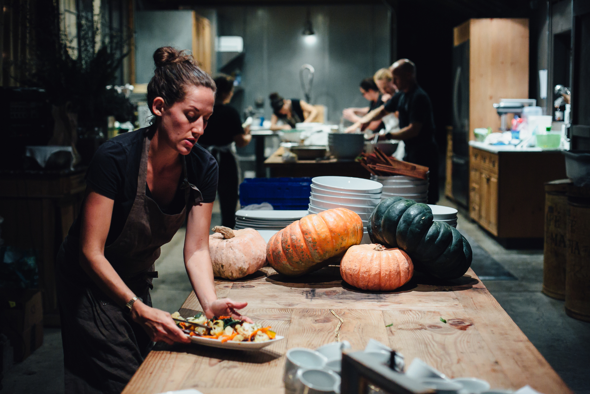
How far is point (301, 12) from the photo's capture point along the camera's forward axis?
416 inches

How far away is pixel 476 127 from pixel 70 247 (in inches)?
245

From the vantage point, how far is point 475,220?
6.70 m

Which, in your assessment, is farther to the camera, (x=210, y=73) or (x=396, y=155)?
(x=210, y=73)

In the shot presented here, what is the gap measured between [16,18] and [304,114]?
4824 mm

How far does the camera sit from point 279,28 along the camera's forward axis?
1059cm

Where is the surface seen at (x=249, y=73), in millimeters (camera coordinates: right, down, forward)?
(-908, -2462, 10633)

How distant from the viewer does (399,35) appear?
10.6 meters

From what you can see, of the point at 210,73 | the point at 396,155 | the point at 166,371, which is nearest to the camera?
the point at 166,371

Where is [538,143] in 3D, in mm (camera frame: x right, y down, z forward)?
(2521, -552, 5520)

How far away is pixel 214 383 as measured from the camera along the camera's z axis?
1.21 metres

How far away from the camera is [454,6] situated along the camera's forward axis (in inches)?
356

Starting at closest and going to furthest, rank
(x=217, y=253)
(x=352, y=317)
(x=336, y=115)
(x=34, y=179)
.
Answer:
(x=352, y=317)
(x=217, y=253)
(x=34, y=179)
(x=336, y=115)

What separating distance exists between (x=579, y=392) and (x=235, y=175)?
11.4 feet

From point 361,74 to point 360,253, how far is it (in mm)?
9132

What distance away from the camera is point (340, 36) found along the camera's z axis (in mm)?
10578

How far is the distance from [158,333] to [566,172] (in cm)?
333

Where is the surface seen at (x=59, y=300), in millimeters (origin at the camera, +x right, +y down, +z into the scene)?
(-786, 344, 1778)

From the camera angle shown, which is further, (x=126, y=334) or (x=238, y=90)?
(x=238, y=90)

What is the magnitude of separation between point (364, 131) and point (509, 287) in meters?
2.08

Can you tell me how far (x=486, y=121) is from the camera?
22.9 ft

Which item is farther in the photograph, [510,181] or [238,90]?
[238,90]

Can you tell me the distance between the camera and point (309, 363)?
1187 millimetres
